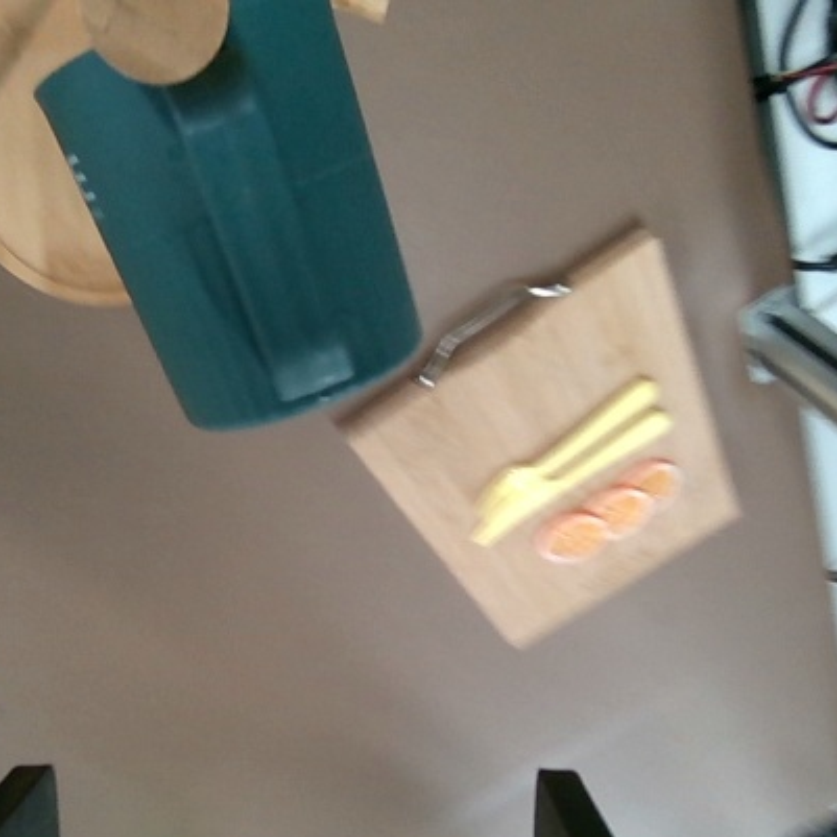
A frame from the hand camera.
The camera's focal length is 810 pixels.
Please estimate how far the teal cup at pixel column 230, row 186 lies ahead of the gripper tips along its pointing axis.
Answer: 1.1 inches.
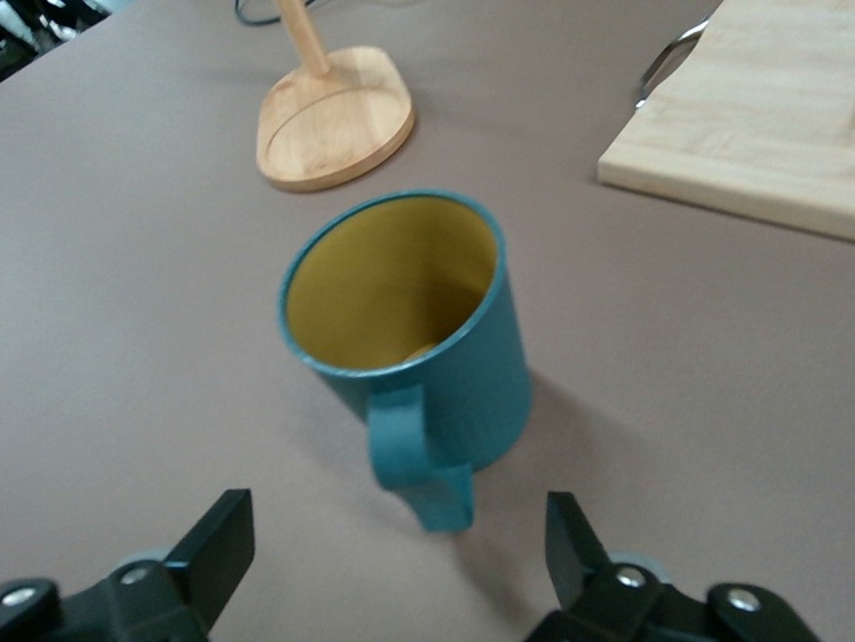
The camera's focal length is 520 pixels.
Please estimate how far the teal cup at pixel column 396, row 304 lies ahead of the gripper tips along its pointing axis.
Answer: 3.1 inches.
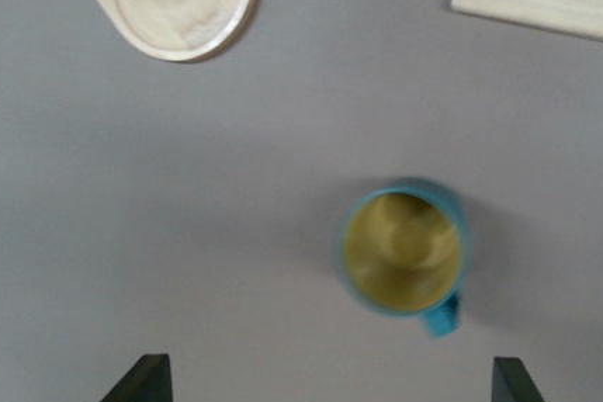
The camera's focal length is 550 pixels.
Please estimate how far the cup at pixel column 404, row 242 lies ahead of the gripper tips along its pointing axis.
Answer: 10.6 inches.
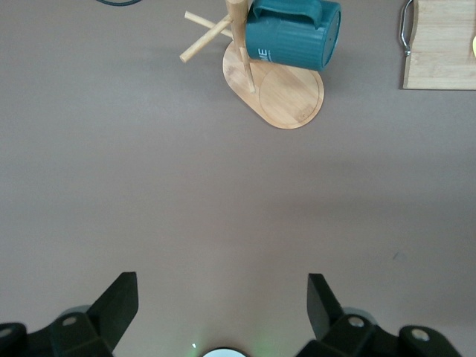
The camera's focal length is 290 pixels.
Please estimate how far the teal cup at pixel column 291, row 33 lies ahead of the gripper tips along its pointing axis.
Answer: 7.2 inches.
